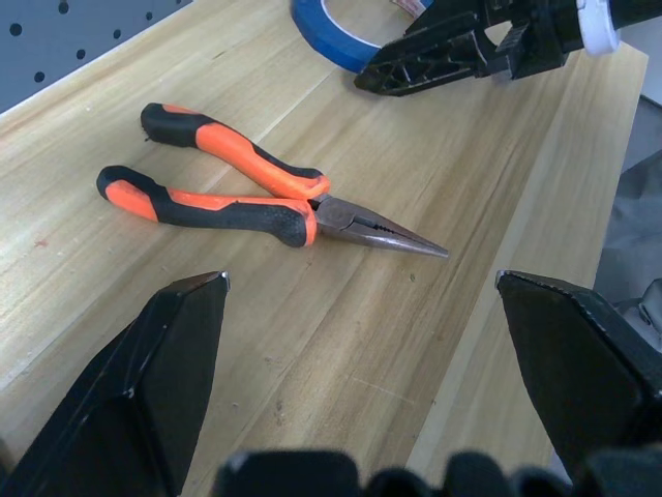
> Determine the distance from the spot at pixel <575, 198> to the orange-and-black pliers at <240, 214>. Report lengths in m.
Approximately 0.199 m.
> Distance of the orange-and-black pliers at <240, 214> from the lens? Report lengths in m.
Approximately 0.175 m.
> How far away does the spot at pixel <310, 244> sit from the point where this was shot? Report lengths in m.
Approximately 0.192 m.
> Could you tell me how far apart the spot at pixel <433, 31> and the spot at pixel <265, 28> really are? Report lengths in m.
Approximately 0.118 m.
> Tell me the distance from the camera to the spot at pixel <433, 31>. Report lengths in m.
Approximately 0.193 m.
